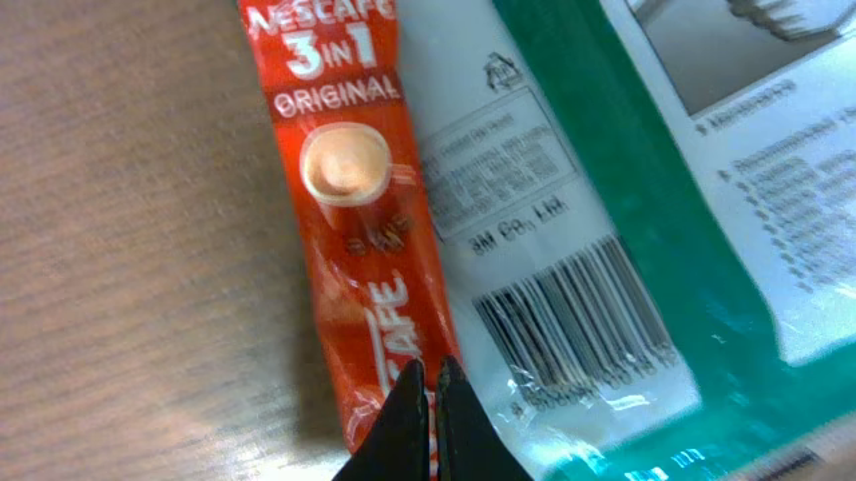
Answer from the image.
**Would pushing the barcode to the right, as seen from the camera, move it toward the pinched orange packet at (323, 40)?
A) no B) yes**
A)

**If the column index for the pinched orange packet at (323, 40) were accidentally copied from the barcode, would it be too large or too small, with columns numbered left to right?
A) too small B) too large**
B)

